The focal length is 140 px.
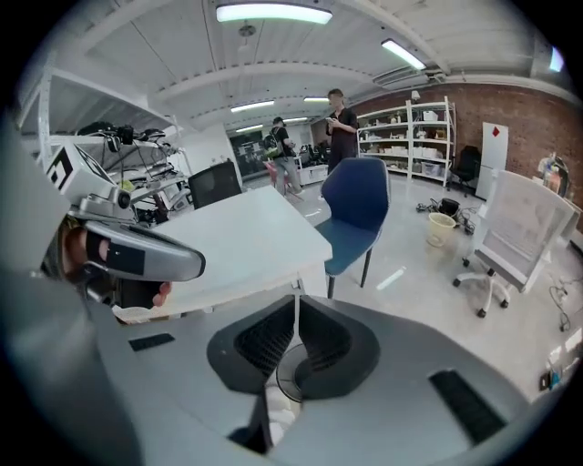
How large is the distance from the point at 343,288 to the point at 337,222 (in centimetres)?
48.4

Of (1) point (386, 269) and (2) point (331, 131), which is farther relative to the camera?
(2) point (331, 131)

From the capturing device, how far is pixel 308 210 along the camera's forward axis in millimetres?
2314

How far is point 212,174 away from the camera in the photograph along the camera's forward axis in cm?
115.0

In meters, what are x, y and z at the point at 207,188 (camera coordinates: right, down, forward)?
(-0.830, -0.372, 1.149)

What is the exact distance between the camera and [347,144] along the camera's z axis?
71.88 inches

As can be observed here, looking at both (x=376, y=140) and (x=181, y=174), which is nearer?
(x=181, y=174)

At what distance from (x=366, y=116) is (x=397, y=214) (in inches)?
155.32

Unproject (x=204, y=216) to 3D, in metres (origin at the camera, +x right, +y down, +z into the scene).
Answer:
(-0.369, -0.049, 0.502)

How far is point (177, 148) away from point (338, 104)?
2289 mm

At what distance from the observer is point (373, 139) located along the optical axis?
11.881ft

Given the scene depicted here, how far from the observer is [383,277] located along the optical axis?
92.3 centimetres

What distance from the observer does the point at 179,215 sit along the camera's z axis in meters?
1.38

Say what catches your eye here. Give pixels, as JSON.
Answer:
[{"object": "bin", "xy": [439, 231]}, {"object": "table", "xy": [247, 238]}]

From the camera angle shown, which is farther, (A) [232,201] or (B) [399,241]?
(B) [399,241]

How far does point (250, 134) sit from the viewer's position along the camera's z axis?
502.0cm

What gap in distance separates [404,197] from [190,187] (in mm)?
3102

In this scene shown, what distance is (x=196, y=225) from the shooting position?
43.4 centimetres
